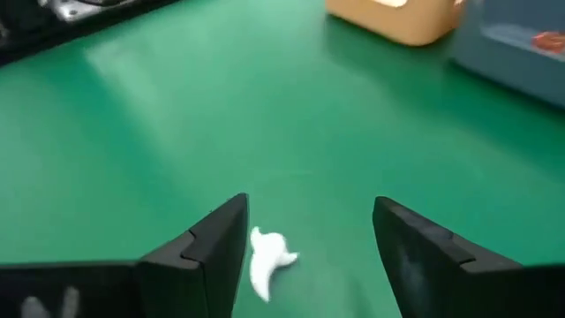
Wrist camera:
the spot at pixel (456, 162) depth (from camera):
19 centimeters.
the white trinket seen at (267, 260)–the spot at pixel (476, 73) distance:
24 centimeters.
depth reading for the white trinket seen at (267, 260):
16 centimeters.
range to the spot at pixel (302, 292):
15 centimeters.
